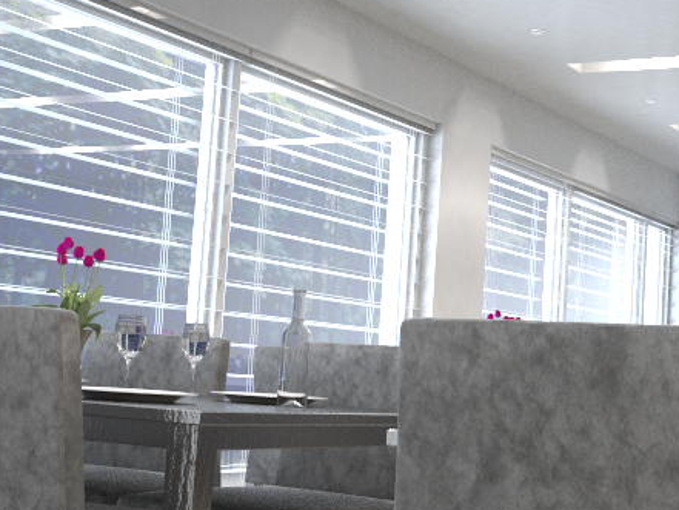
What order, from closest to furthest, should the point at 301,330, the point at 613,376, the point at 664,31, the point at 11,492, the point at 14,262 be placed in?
the point at 613,376 < the point at 11,492 < the point at 301,330 < the point at 14,262 < the point at 664,31

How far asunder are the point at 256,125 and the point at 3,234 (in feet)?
5.43

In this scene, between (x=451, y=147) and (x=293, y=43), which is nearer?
(x=293, y=43)

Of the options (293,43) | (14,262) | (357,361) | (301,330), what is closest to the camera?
(301,330)

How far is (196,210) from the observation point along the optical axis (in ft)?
19.7

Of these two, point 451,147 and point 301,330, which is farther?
point 451,147

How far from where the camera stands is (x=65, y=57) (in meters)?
5.32

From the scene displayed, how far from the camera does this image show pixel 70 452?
1.83m

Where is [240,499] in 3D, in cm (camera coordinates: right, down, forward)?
(-18, 44, 248)

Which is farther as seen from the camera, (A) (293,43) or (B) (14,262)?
(A) (293,43)

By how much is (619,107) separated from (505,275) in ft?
4.26

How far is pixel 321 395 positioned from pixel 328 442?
647mm

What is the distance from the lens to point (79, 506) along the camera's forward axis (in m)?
1.83

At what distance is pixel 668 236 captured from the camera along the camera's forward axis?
11.1 m

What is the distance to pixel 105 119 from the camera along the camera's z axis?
552 cm

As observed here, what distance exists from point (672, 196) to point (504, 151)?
3096 mm

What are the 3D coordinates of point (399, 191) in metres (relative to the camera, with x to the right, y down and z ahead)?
(0.33, -0.35, 7.53)

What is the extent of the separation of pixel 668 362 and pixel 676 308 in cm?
1025

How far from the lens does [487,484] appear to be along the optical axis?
4.40ft

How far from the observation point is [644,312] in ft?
35.8

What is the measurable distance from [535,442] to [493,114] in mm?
6953

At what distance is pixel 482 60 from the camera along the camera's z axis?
25.1 ft

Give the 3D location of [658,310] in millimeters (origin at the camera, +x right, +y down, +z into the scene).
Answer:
(2647, 460, 11198)
